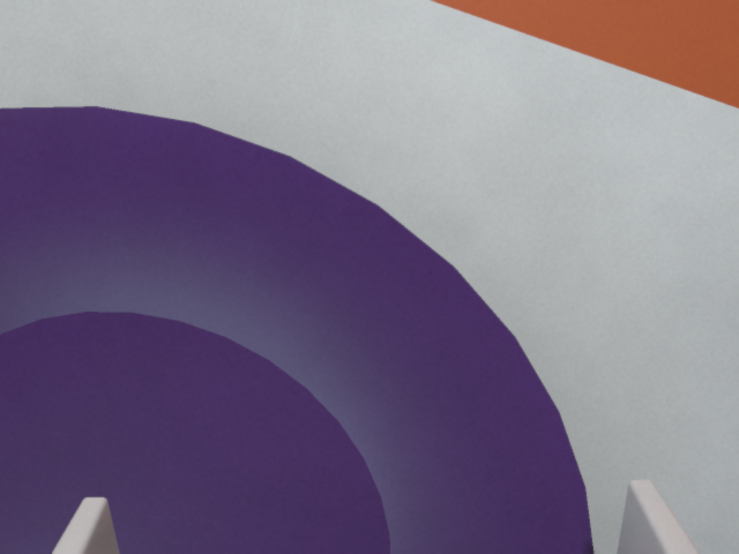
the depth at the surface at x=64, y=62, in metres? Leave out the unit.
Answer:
0.174
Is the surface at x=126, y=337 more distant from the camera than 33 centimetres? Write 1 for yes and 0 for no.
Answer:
0
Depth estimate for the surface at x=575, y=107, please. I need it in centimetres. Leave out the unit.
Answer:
16.6
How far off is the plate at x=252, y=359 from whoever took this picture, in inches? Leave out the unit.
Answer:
7.5
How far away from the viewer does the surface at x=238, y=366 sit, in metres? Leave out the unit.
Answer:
0.192
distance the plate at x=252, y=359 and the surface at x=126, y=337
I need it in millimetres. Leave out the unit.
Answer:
35
